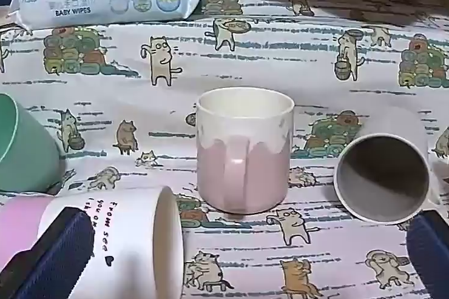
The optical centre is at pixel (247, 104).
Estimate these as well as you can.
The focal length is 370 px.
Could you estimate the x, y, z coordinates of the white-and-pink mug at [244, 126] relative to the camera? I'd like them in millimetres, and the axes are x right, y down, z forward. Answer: (-3, 17, 282)
